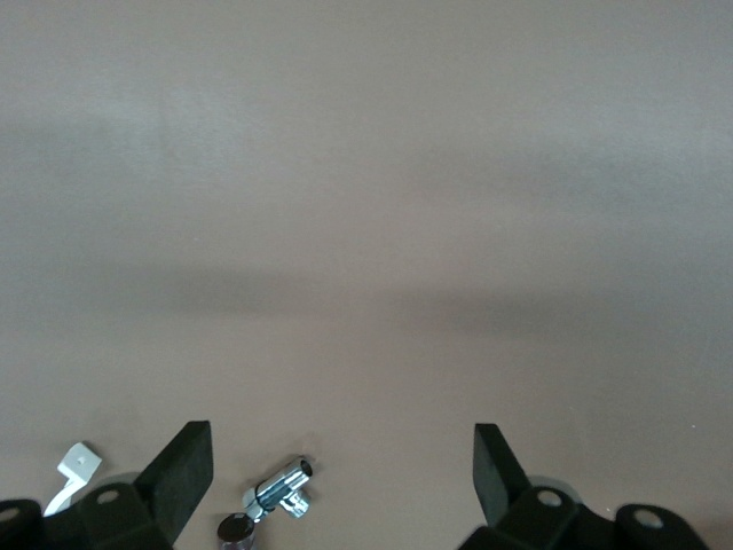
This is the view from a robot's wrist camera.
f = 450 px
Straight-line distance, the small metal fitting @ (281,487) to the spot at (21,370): 22.2 centimeters.
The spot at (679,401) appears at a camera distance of 33.5 centimeters.
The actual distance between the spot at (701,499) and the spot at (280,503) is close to 34.1 centimeters.
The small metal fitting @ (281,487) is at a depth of 34.5 centimeters.
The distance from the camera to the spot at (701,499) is 35.8 centimeters.
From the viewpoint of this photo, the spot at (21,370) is 34.3 centimeters away.
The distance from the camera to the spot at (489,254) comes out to 30.8 centimeters.
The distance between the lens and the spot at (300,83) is 28.1 centimeters.
